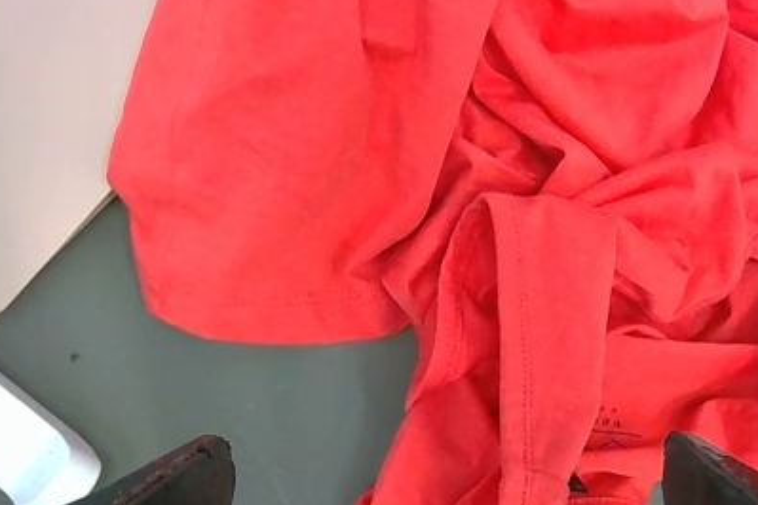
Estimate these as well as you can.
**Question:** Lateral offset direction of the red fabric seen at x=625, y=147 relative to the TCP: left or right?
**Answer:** Going by the photo, right.

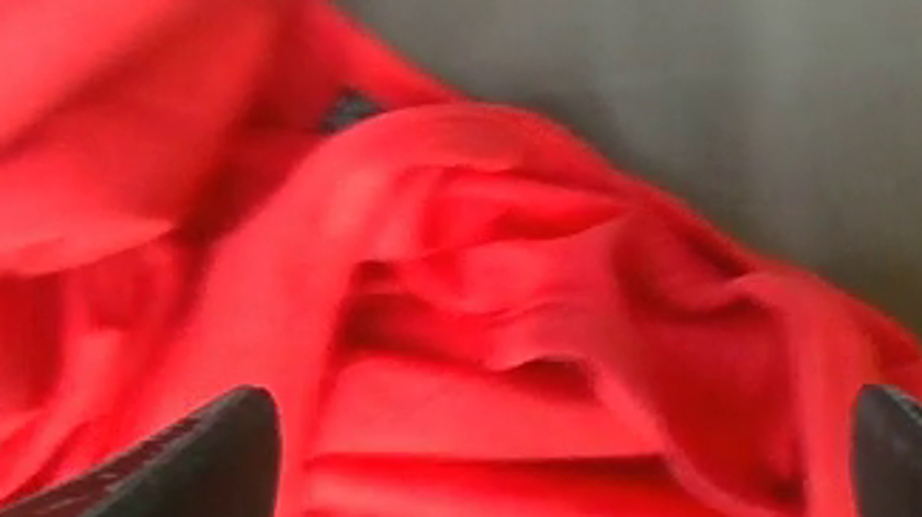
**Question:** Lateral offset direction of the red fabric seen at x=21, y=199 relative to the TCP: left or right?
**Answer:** Going by the photo, left.

